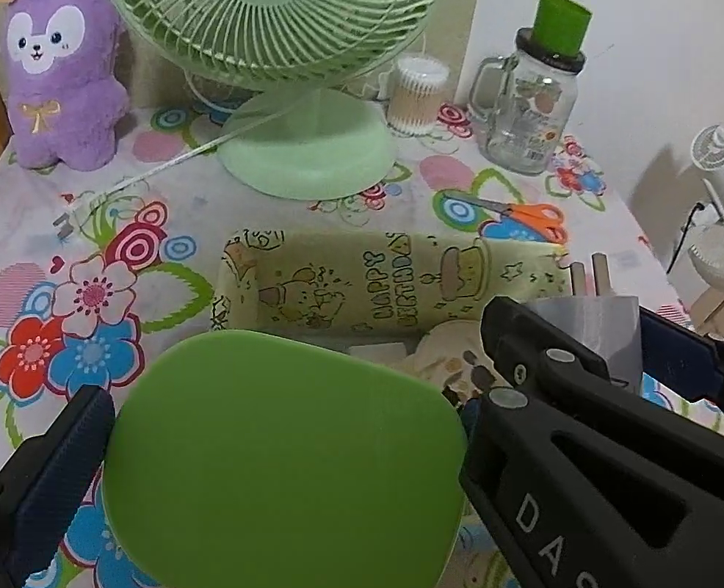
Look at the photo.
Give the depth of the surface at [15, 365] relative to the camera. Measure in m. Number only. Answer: 0.249
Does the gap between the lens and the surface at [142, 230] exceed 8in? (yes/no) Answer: yes
